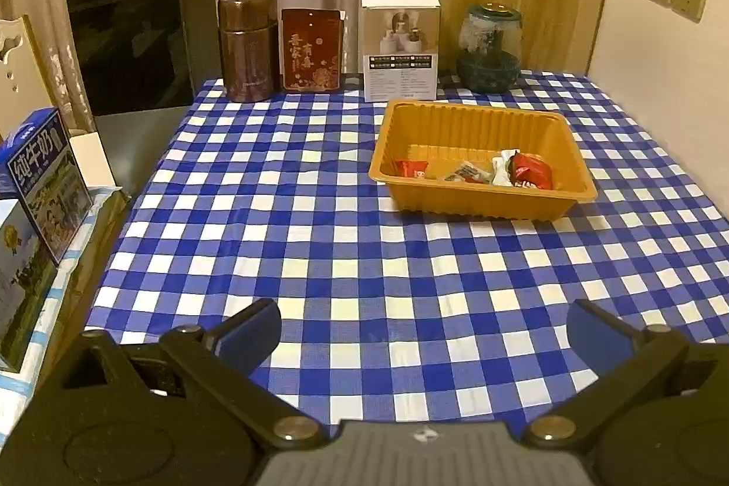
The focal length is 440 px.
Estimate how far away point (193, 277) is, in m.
0.423
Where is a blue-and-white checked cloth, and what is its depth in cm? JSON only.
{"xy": [411, 316], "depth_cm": 41.9}
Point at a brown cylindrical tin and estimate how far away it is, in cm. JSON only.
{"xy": [248, 22], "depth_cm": 66.7}
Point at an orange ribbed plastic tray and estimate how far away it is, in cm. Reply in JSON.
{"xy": [444, 135], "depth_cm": 66.0}
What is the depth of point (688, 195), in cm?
61.2
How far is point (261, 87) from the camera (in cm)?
73.9
